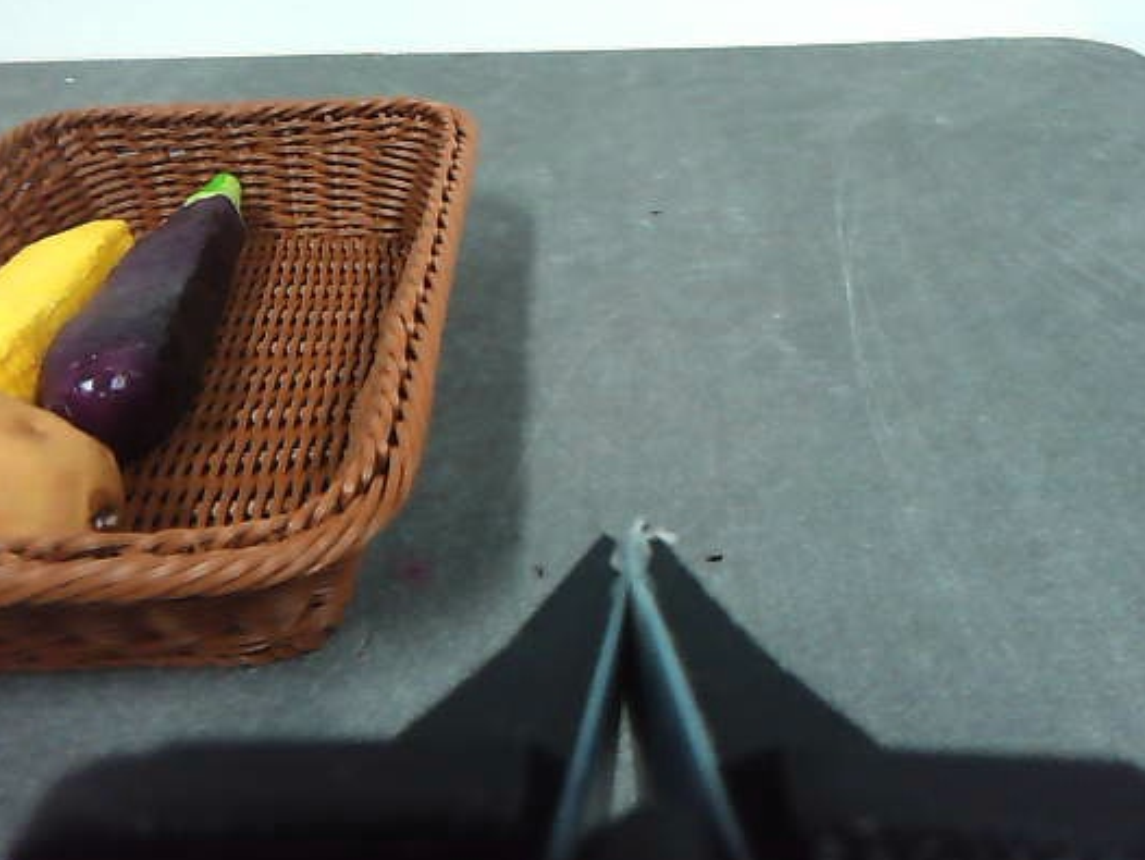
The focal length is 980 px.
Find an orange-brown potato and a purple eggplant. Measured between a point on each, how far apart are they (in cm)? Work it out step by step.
Orange-brown potato: pixel (1, 471), depth ~ 23.4 cm
Purple eggplant: pixel (144, 314), depth ~ 30.9 cm
Difference in the image plane ~ 4.1 cm
Depth difference = 30.9 - 23.4 = 7.5 cm
Total distance = sqrt(difference in the image plane**2 + depth difference**2) = sqrt(4.1**2 + 7.5**2) = 8.5 cm
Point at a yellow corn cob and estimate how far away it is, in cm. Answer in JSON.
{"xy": [20, 305], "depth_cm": 30.7}
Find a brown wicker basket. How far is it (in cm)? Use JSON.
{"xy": [255, 416], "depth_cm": 33.8}
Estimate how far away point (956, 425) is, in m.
0.348
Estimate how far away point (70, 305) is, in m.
0.320
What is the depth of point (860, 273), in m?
0.440
